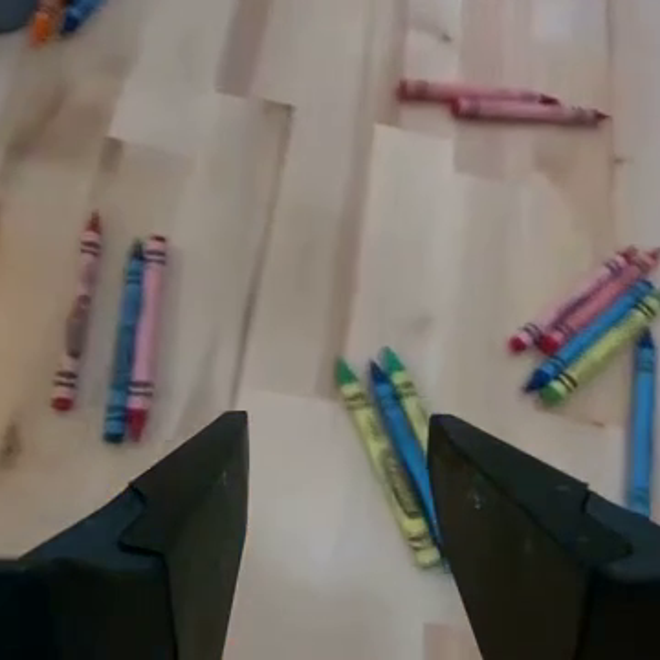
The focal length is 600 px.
how much to move the arm left or right and up or down so it lines up with the olive-yellow crayon at x=385, y=466
(1) right: 1 in and down: 3 in
(2) right: 1 in and up: 3 in
(3) left: 1 in and down: 3 in
(4) left: 1 in and up: 3 in
1
Teleop check — nudging the hand 9 in forward, would it still be short of the red crayon at x=528, y=336?
(1) Yes
(2) No
2
What is the Euclidean distance from the gripper fingertips to the blue crayon at x=585, y=340?
(1) 8 in
(2) 17 in
1
Moving forward 2 in along where it's aimed, does the hand stay short of the olive-yellow crayon at x=385, y=466?
(1) Yes
(2) No
1
How far must I translate sideways so my jaws align with the red crayon at x=528, y=336?
(1) right: 4 in
(2) left: 4 in
1
